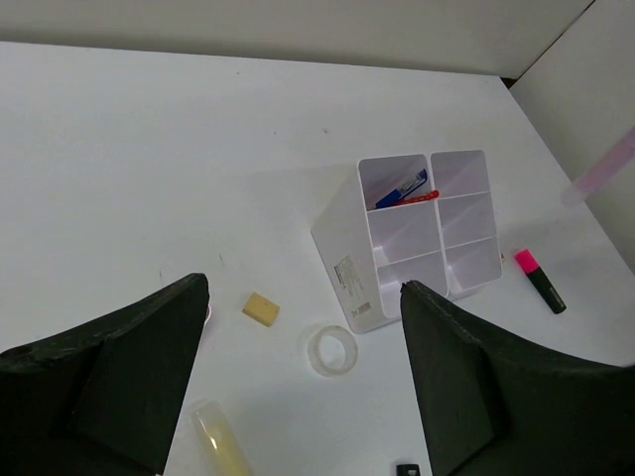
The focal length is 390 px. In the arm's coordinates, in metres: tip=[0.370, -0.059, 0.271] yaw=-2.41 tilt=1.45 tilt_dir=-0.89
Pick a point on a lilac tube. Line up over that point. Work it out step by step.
Lilac tube: pixel (578, 188)
Where the gripper would land: (207, 398)
Error right in the image ≈ 0.304 m
Error up in the image ≈ 0.184 m
Image right, in the arm's axes = (cos(yaw), sin(yaw)) = (cos(-2.41), sin(-2.41)) = (-0.744, -0.668)
Image up, in the arm's axes = (-sin(yaw), cos(yaw)) = (0.668, -0.744)
Move = error right · image right + error up · image up = 0.304 · (-0.744, -0.668) + 0.184 · (0.668, -0.744) = (-0.103, -0.340) m
New position = tip + move = (0.370, -0.059) + (-0.103, -0.340) = (0.267, -0.399) m
Length of the move = √((-0.103)² + (-0.340)²) = 0.355 m
Lined up before moving (within 0.02 m)? 0.355 ≥ 0.02, so no
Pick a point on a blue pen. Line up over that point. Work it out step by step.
Blue pen: pixel (409, 187)
Where the gripper would land: (207, 398)
Error right in the image ≈ 0.164 m
Error up in the image ≈ 0.206 m
Image right, in the arm's axes = (cos(yaw), sin(yaw)) = (cos(-2.41), sin(-2.41)) = (-0.744, -0.668)
Image up, in the arm's axes = (-sin(yaw), cos(yaw)) = (0.668, -0.744)
Move = error right · image right + error up · image up = 0.164 · (-0.744, -0.668) + 0.206 · (0.668, -0.744) = (0.016, -0.263) m
New position = tip + move = (0.370, -0.059) + (0.016, -0.263) = (0.386, -0.322) m
Length of the move = √(0.016² + (-0.263)²) = 0.263 m
Lined up before moving (within 0.02 m)? 0.263 ≥ 0.02, so no
